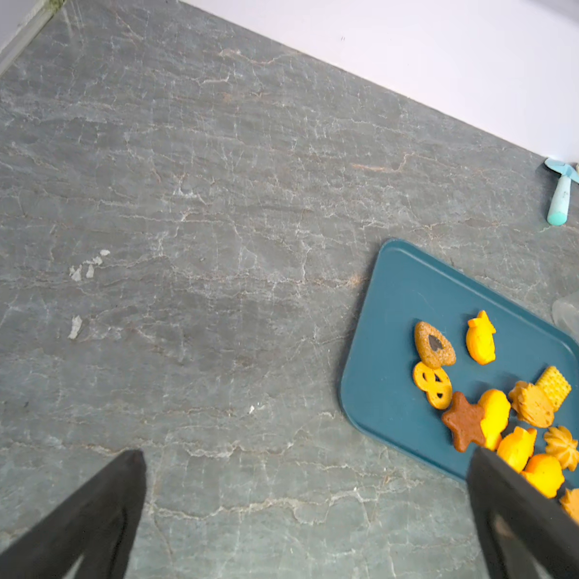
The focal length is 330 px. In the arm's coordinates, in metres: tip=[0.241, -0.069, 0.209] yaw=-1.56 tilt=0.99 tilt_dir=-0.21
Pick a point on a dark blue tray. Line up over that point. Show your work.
Dark blue tray: at (418, 290)
Where the gripper would land: (221, 470)
Gap right in the picture ≈ 0.210 m
Gap up in the picture ≈ 0.174 m
Picture right, in the arm's axes = (cos(yaw), sin(yaw)) = (cos(-1.56), sin(-1.56)) = (0.011, -1.000)
Picture up, in the arm's axes = (-sin(yaw), cos(yaw)) = (1.000, 0.011)
Move = gap right * picture right + gap up * picture up = 0.210 * (0.011, -1.000) + 0.174 * (1.000, 0.011) = (0.176, -0.208) m
Goal = tip + move = (0.241, -0.069) + (0.176, -0.208) = (0.417, -0.277) m
Length of the move = sqrt(0.176^2 + (-0.208)^2) = 0.272 m
Already lined up (within 0.02 m)? 0.272 >= 0.02, so no
